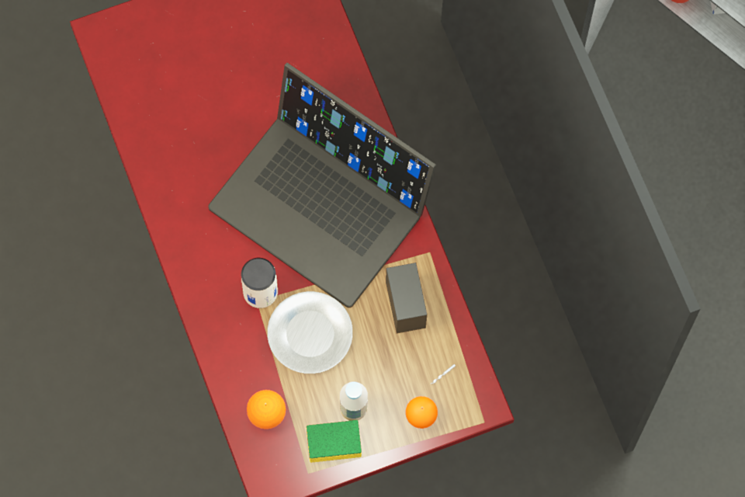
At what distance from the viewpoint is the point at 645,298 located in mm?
4661

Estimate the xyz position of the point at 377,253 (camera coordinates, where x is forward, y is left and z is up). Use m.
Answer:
(4.764, -0.010, -0.010)

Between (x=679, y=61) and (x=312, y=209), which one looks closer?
(x=312, y=209)

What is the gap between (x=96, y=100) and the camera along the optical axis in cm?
563.1

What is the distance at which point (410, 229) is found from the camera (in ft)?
15.690

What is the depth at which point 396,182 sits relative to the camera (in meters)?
4.740

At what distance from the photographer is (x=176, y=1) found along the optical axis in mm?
4940

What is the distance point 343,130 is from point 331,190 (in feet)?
0.483

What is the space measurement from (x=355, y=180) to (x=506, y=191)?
2.733 feet

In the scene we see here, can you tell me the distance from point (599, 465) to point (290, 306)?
0.990m

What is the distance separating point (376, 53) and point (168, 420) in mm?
988

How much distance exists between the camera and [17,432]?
5385 millimetres

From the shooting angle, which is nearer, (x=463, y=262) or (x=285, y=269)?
(x=285, y=269)

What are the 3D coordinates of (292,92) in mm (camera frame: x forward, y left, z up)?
(4723, 155, 302)

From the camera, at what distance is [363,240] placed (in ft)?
15.657

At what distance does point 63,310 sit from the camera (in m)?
5.473

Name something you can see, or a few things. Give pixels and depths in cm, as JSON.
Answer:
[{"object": "bottle", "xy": [353, 401], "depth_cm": 456.6}, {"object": "block", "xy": [406, 297], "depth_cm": 465.4}]
